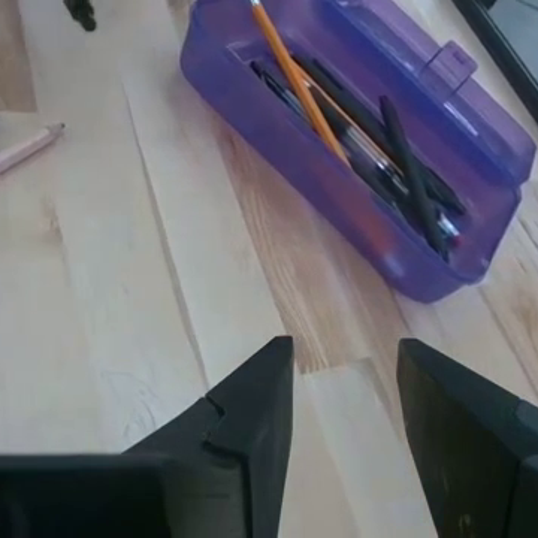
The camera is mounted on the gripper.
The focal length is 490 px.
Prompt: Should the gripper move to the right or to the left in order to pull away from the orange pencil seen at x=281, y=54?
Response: right

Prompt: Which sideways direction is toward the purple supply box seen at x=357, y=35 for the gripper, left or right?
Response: right

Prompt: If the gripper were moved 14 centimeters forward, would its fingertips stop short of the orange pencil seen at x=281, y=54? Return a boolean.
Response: true

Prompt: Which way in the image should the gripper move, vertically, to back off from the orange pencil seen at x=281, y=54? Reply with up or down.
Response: down

